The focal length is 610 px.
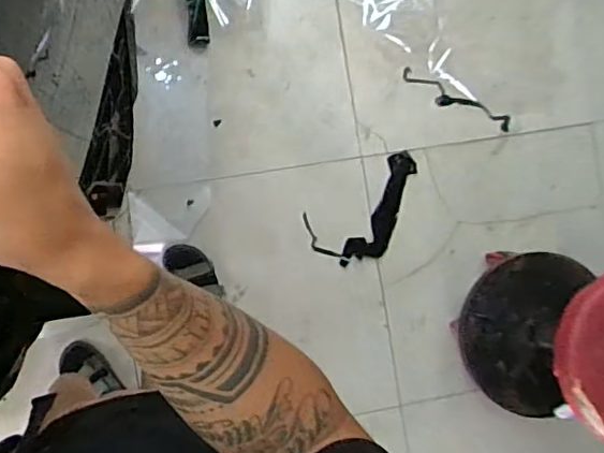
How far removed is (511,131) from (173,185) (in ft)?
2.877

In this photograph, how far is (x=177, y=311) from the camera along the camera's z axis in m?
0.293

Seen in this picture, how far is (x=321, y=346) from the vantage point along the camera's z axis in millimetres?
1502

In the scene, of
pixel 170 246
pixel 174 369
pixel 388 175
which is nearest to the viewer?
pixel 174 369

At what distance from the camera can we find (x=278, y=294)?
146.4 centimetres

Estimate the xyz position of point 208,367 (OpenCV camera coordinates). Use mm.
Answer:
(-49, 74, 319)

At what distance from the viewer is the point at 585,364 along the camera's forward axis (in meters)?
1.165

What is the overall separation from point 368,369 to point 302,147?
0.564m

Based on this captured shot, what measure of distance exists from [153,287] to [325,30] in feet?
4.270

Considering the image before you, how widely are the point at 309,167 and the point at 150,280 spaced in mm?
1214

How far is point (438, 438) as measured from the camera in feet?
5.085

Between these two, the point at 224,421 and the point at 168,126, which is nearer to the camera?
the point at 224,421

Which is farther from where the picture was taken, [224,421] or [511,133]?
[511,133]

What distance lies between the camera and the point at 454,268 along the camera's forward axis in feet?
5.150

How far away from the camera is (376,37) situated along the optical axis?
4.959 ft

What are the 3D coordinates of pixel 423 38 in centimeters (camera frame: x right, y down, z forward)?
(29.1, -45.8, 152.2)

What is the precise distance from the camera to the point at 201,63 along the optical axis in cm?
139.8

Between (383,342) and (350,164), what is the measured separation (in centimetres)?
44.0

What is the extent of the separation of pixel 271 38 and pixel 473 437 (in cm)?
106.4

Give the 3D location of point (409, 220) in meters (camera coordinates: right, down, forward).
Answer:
(0.263, -0.015, 1.561)

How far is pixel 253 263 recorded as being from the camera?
144.6 centimetres

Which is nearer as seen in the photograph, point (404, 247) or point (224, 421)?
point (224, 421)

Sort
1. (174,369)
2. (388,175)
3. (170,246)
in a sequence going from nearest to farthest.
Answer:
1. (174,369)
2. (170,246)
3. (388,175)
